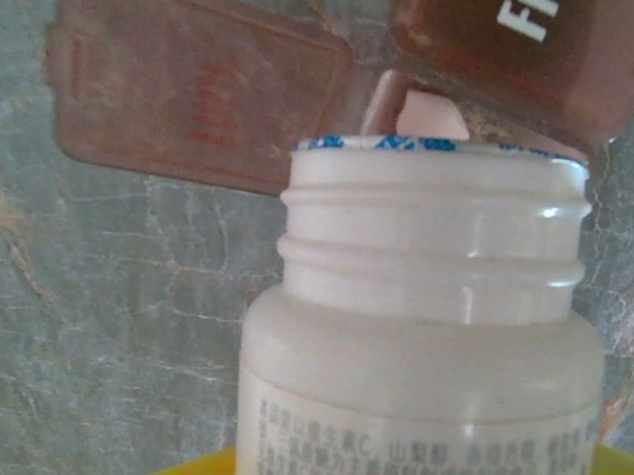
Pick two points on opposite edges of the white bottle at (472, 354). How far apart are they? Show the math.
True size ≈ 4.3 cm
Edge pixels: (240, 354), (603, 354)
Size in the image = 603 - 240 = 363 px
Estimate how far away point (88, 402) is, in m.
0.158
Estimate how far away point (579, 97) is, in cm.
7.3
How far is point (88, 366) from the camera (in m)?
0.150
